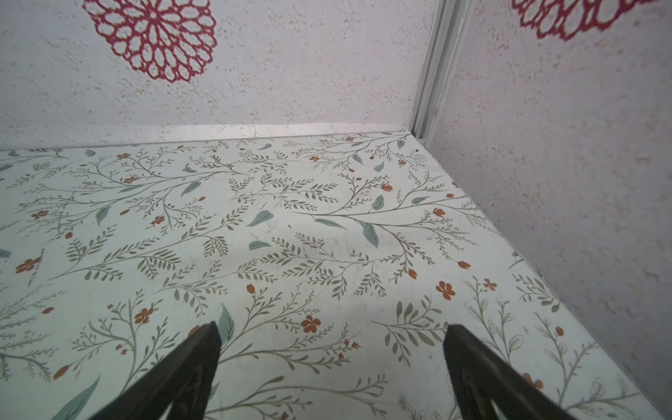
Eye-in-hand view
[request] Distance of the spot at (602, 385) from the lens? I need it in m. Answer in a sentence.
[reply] Its depth is about 0.169 metres.
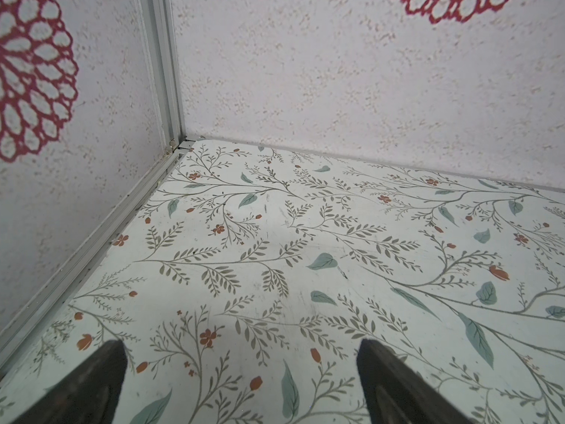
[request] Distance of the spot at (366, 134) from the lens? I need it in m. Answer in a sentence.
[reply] Its depth is about 0.444 metres.
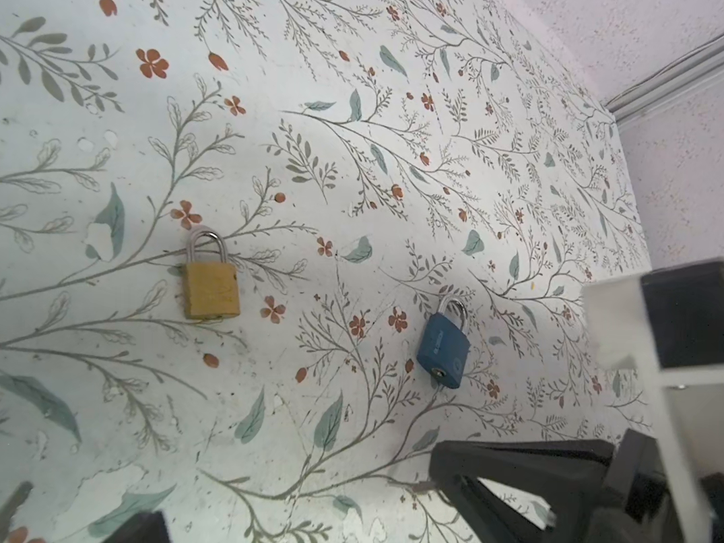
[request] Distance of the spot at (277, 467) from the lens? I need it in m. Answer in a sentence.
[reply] Its depth is about 0.223 metres.
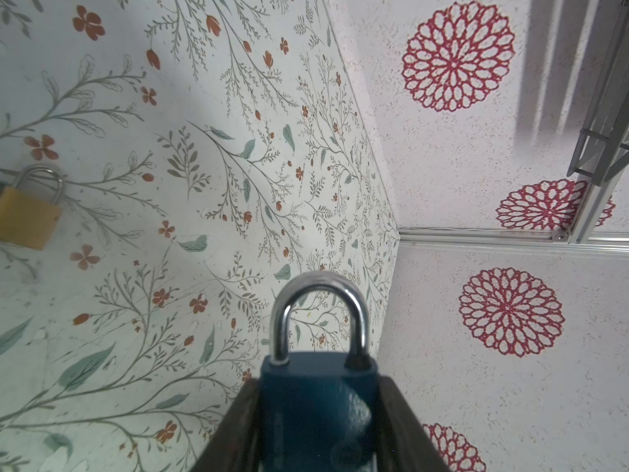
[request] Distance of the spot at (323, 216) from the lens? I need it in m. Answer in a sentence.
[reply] Its depth is about 0.431 metres.
